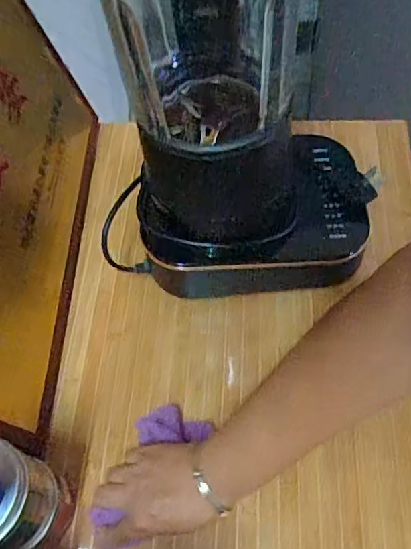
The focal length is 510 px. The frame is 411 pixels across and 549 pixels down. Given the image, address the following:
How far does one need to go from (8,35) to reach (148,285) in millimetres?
307

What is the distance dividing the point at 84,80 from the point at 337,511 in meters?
0.882

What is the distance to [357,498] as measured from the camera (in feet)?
1.569

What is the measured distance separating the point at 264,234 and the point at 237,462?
24.6 centimetres

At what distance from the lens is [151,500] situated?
428 mm

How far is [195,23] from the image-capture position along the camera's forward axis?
47.4 cm

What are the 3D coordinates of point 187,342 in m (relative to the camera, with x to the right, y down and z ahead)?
(-0.019, 0.082, 0.588)

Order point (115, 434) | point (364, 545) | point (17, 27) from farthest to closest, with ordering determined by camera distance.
point (17, 27), point (115, 434), point (364, 545)

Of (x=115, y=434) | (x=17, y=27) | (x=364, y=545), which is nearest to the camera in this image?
(x=364, y=545)

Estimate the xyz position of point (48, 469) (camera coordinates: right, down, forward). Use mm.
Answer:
(-147, 186, 481)

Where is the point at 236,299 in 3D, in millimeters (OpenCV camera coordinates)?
(38, 32, 594)

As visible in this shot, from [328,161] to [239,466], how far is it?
372mm

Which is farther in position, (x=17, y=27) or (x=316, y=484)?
(x=17, y=27)

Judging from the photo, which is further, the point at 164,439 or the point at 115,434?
the point at 115,434

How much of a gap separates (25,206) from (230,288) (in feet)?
0.790

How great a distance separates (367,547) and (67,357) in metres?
0.384

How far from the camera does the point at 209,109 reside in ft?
1.860

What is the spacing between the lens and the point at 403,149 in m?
0.682

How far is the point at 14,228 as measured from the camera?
1.826 ft

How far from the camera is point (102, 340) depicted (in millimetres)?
608

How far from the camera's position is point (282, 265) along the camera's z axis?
54.4 centimetres

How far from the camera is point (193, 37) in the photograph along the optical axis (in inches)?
19.27

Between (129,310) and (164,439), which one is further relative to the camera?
(129,310)
